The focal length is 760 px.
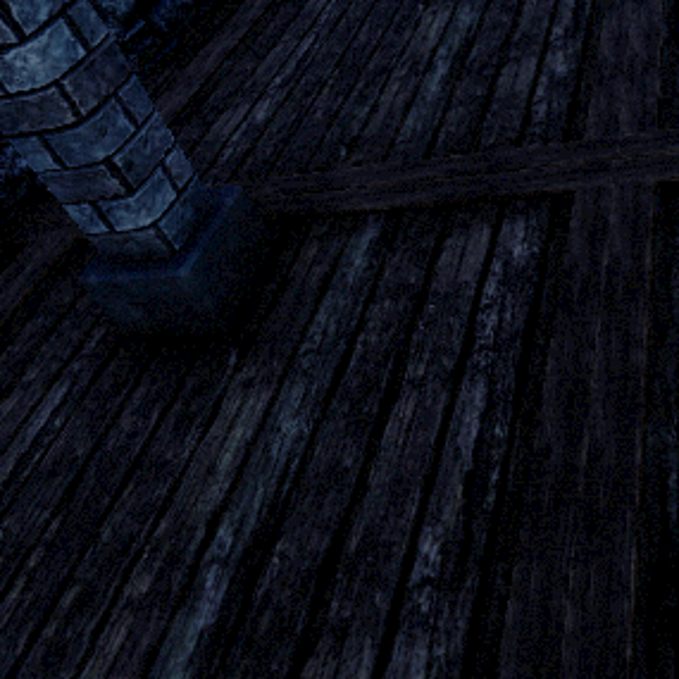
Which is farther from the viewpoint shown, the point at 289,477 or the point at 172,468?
the point at 172,468

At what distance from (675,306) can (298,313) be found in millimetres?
1452

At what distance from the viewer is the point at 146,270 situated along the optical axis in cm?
302

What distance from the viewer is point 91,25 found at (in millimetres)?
2605

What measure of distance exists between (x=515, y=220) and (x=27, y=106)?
1.79 m

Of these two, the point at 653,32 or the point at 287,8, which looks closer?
the point at 653,32

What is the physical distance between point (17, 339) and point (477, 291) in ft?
7.30

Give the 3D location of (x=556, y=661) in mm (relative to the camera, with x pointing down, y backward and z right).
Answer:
(736, -1825, 513)

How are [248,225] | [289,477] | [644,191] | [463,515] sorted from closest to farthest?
[463,515] → [289,477] → [644,191] → [248,225]

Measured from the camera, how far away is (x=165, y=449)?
2894 mm

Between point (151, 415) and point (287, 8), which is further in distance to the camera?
point (287, 8)

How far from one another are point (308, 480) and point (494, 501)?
0.62 metres

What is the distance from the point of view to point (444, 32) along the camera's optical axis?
4.42 meters

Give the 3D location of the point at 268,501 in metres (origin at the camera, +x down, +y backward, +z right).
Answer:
(0.49, -2.54, -0.21)

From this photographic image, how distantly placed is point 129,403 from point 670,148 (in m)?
2.36

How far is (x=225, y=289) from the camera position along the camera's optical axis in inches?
123

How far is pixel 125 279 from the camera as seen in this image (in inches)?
121

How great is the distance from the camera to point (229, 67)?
207 inches

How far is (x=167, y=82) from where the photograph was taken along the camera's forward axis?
5.49 metres

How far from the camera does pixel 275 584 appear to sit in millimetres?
2327

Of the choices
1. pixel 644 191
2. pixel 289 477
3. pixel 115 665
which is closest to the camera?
pixel 115 665

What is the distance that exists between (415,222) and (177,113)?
238cm

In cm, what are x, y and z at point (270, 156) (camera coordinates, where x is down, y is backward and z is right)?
(-101, -412, -36)
